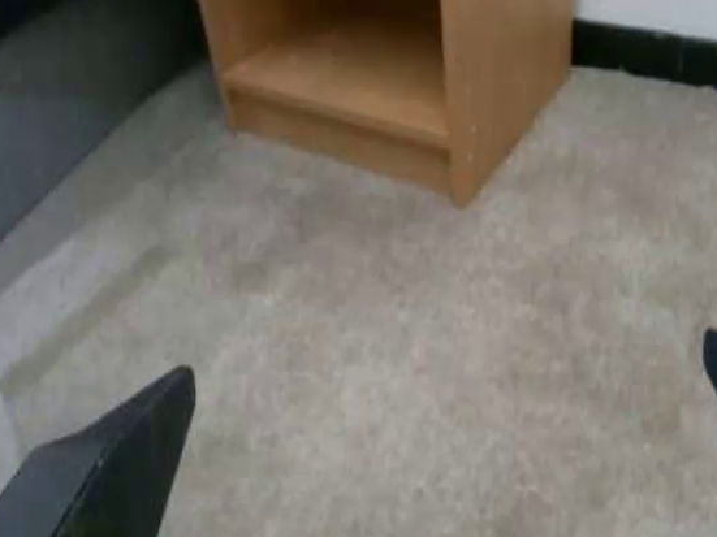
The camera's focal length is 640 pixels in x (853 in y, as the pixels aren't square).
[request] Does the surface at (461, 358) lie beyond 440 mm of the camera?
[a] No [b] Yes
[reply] [b]
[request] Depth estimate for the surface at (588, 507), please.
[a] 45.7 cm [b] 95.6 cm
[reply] [a]
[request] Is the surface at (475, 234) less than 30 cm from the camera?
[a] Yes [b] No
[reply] [b]
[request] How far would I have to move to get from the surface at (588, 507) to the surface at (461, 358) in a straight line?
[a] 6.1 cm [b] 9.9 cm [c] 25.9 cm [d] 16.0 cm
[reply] [d]
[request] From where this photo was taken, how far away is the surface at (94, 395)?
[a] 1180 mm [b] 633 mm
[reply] [b]
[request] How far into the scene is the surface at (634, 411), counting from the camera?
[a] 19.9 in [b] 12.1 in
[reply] [a]
